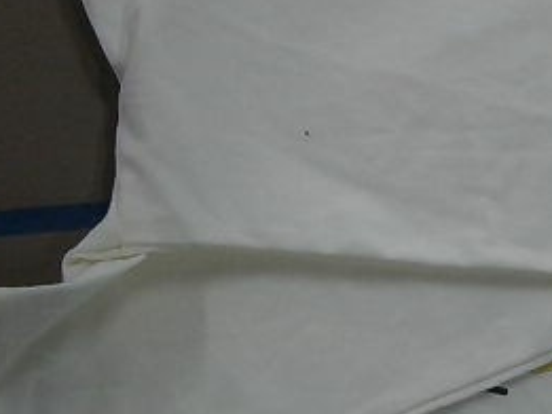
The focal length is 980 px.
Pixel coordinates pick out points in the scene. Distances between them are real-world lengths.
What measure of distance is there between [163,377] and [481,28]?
0.623ft

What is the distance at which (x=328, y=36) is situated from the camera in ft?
1.313

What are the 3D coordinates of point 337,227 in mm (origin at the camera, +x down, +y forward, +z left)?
(8, 376, -23)

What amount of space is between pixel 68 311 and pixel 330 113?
12.4 cm

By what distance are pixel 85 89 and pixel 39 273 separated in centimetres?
7.4

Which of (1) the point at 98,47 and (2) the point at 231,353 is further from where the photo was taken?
(1) the point at 98,47

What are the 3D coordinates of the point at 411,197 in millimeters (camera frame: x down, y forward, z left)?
(-4, 380, -53)

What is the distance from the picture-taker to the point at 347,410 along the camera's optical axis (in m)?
0.357

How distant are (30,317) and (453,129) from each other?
17.5 cm

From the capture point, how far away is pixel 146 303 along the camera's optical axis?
367mm

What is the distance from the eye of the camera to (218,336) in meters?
0.363

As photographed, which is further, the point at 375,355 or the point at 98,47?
the point at 98,47

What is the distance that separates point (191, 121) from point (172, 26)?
41 millimetres

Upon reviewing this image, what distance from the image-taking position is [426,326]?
36.6cm

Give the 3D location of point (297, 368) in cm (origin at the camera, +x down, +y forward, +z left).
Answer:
(5.9, 36.1, -0.8)

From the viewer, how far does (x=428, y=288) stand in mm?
370

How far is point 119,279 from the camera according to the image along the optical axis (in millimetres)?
370

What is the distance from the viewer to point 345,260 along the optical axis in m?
0.372

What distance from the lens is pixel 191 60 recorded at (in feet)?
1.294

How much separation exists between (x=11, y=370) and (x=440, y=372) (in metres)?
0.154
